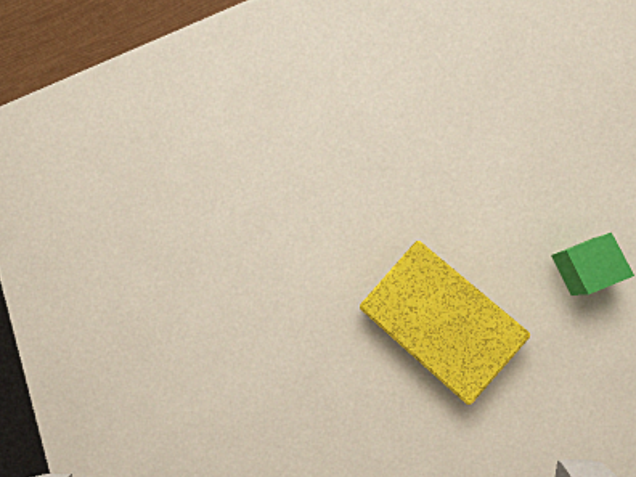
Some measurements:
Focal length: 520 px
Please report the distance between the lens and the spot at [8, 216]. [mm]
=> 439 mm
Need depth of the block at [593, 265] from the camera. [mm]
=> 353 mm
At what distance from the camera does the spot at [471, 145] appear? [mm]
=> 405 mm
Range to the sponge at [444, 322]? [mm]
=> 366 mm
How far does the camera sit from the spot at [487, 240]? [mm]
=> 394 mm
